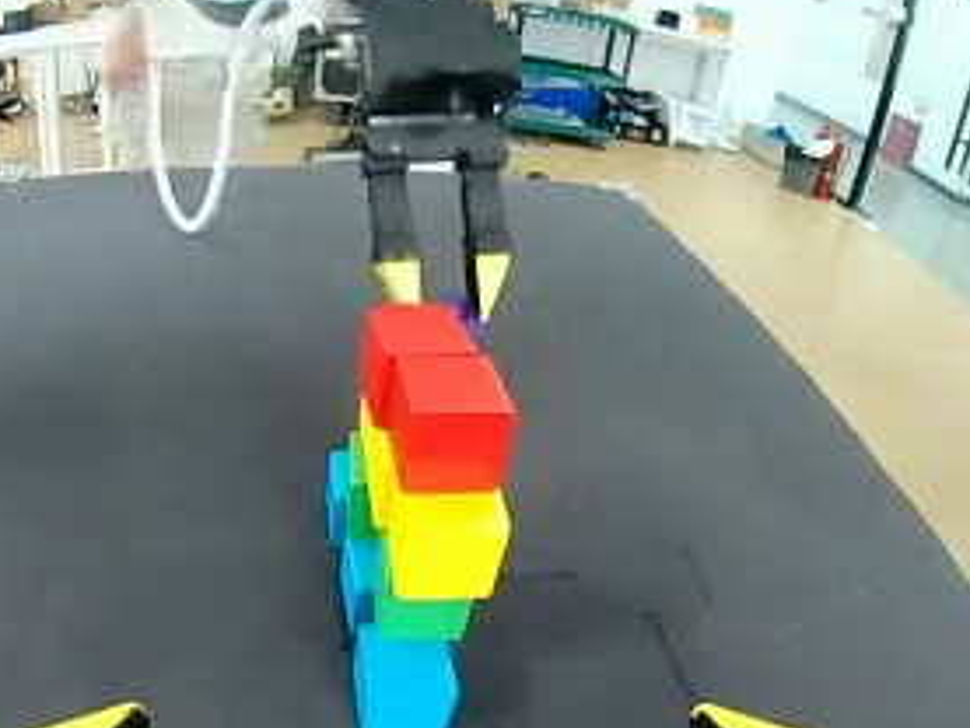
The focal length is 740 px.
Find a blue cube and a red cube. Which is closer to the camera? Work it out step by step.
Blue cube: pixel (404, 677), depth ≈ 23.6 cm
Red cube: pixel (449, 397), depth ≈ 20.5 cm
Compare the depths: 20.5 < 23.6
Closer: red cube
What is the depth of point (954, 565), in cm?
35.5
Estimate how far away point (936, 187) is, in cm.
336.9
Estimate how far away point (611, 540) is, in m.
0.341
